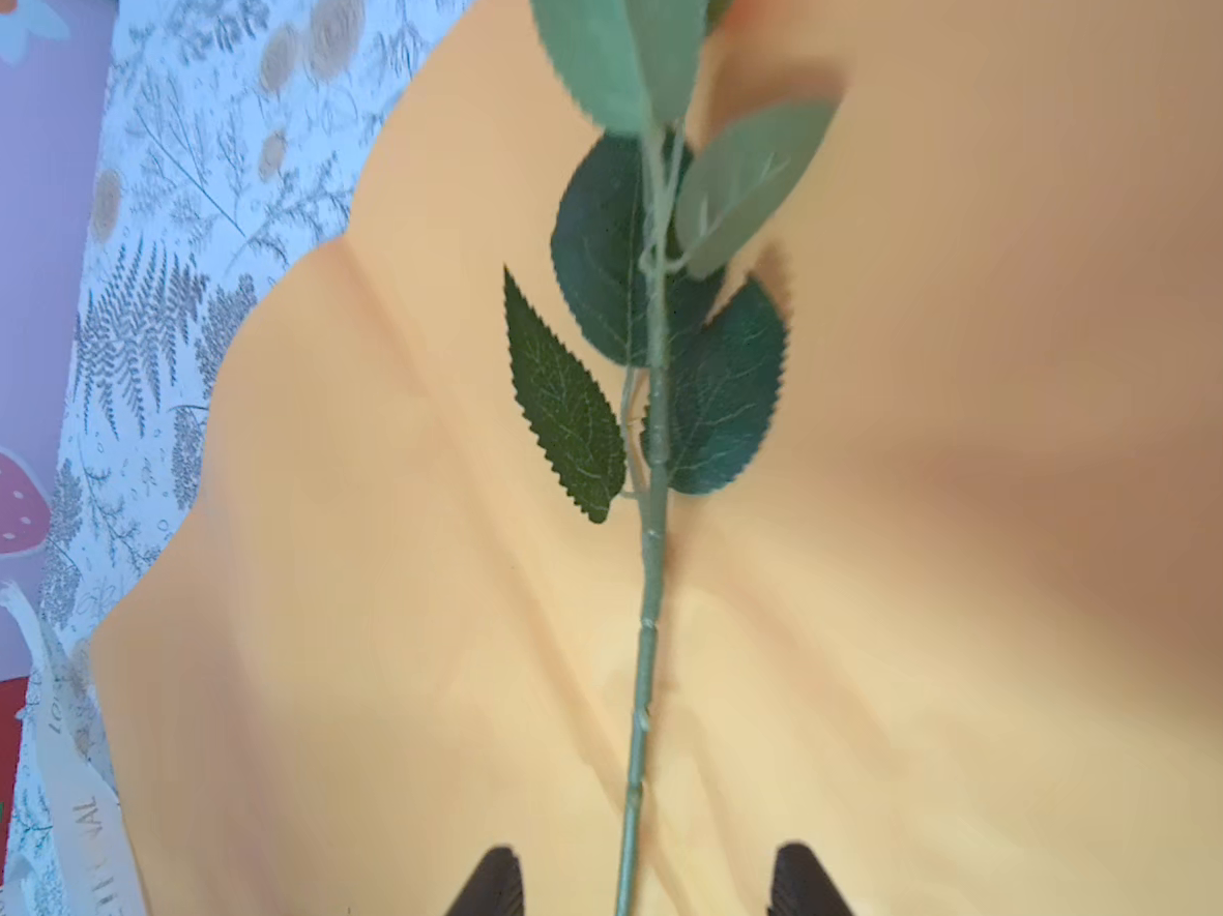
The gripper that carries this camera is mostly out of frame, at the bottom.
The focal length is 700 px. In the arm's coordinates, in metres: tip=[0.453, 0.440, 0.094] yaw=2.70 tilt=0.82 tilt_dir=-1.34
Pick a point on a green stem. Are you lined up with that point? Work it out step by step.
Green stem: at (662, 169)
Where the gripper would land if lowered vertically: (820, 778)
Offset right in the image ≈ -0.014 m
Offset up in the image ≈ 0.117 m
Image right, in the arm's axes = (cos(yaw), sin(yaw)) = (cos(2.70), sin(2.70)) = (-0.904, 0.427)
Image up, in the arm's axes = (-sin(yaw), cos(yaw)) = (-0.427, -0.904)
Move = offset right × image right + offset up × image up = -0.014 × (-0.904, 0.427) + 0.117 × (-0.427, -0.904) = (-0.037, -0.112) m
New position = tip + move = (0.453, 0.440) + (-0.037, -0.112) = (0.416, 0.328) m
Distance to move = √((-0.037)² + (-0.112)²) = 0.118 m
Lined up (within 0.02 m)? 0.118 ≥ 0.02, so no
